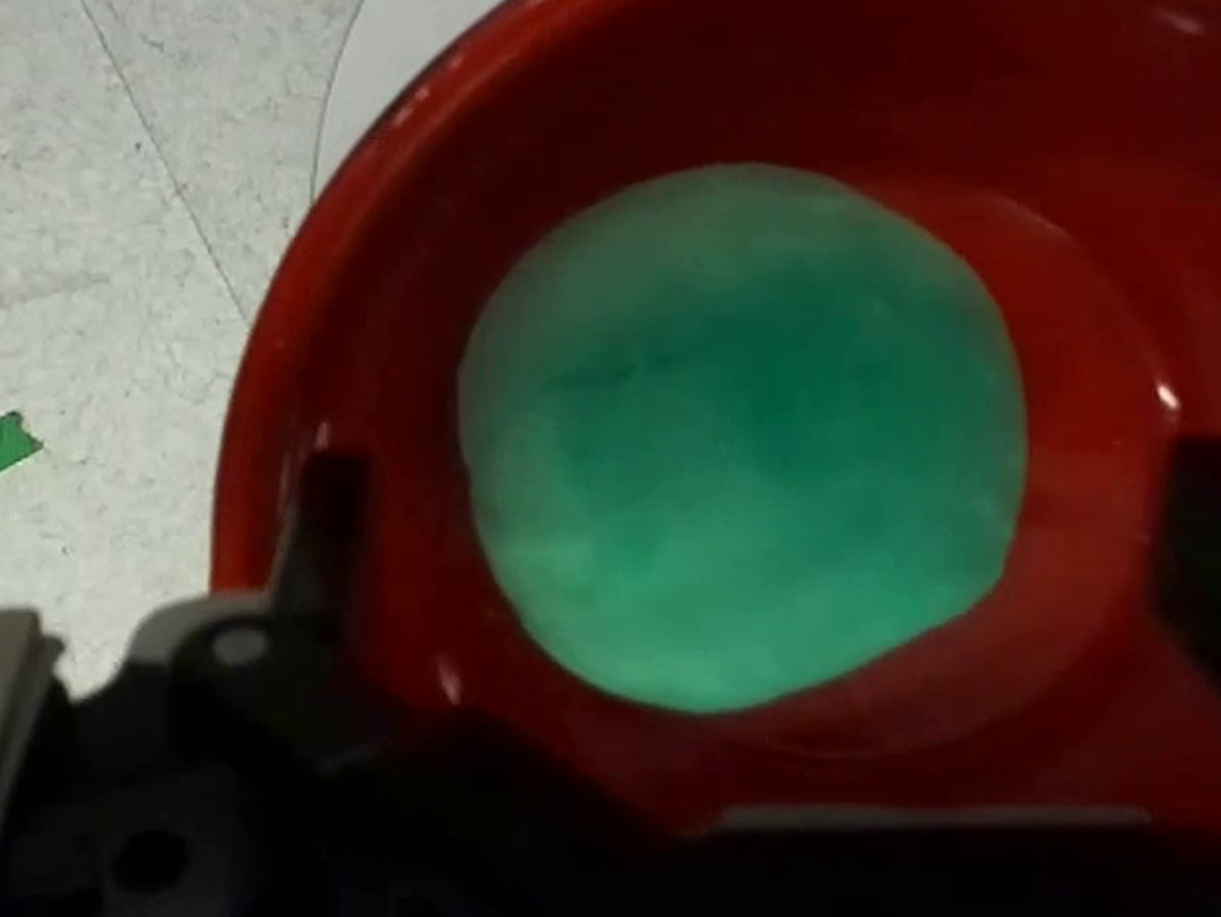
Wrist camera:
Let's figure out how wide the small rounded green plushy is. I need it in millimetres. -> 61
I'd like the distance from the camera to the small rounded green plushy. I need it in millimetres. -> 149
